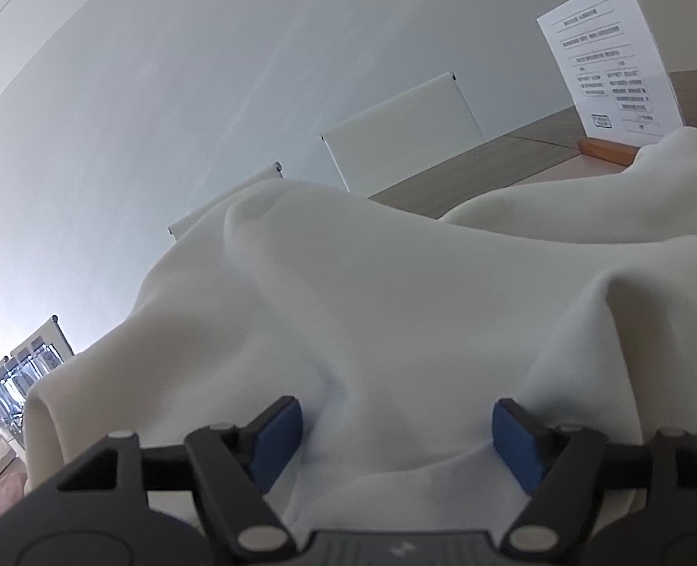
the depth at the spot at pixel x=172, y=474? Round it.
I'd say 0.09 meters.
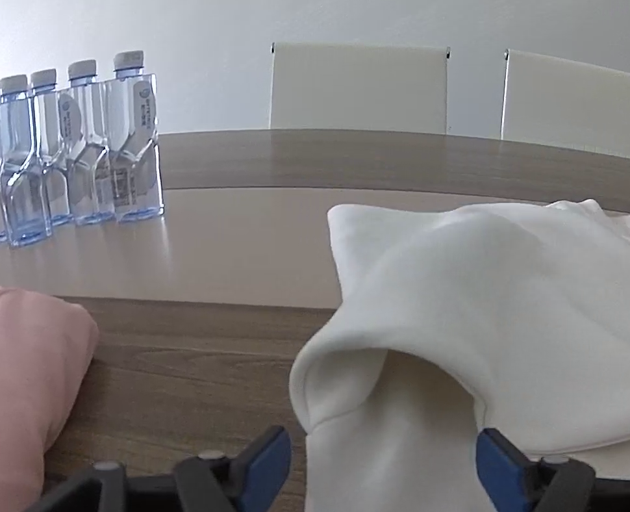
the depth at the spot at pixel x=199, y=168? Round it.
I'd say 0.67 meters.
